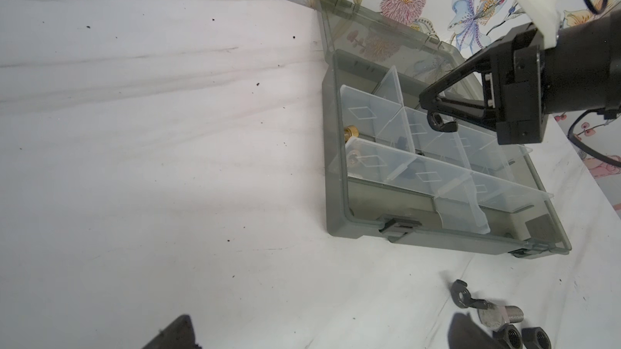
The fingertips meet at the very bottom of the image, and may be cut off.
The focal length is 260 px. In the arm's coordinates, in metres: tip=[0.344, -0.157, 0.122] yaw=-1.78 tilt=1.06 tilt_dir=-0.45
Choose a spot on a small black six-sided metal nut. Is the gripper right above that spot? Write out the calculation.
Small black six-sided metal nut: pixel (536, 340)
Spot straight below the gripper: (262, 339)
Gap right in the image ~ 0.271 m
Gap up in the image ~ 0.001 m
Image right, in the arm's axes = (cos(yaw), sin(yaw)) = (cos(-1.78), sin(-1.78)) = (-0.208, -0.978)
Image up, in the arm's axes = (-sin(yaw), cos(yaw)) = (0.978, -0.208)
Move = gap right * image right + gap up * image up = 0.271 * (-0.208, -0.978) + 0.001 * (0.978, -0.208) = (-0.055, -0.265) m
Goal = tip + move = (0.344, -0.157) + (-0.055, -0.265) = (0.289, -0.422) m
Distance to move = sqrt((-0.055)**2 + (-0.265)**2) = 0.271 m
Lined up (within 0.02 m)? 0.271 >= 0.02, so no
